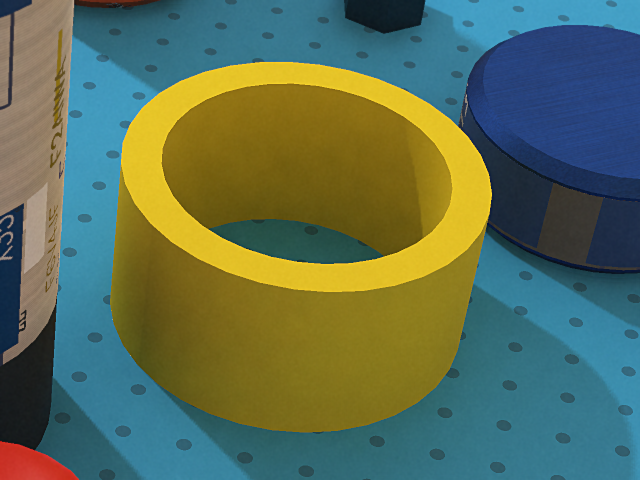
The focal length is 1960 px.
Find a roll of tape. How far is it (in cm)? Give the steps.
Location: (283, 313)
Edges: (116, 231), (477, 263)
Span in the image = √((477 - 116)² + (263 - 231)²) = 362 px
Actual span ≈ 9.3 cm
Depth = focal length · actual span / span in the image = 1960 · 9.3 / 362 = 50.4 cm
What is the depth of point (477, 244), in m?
0.500
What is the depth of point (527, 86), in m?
0.576
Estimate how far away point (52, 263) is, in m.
0.455
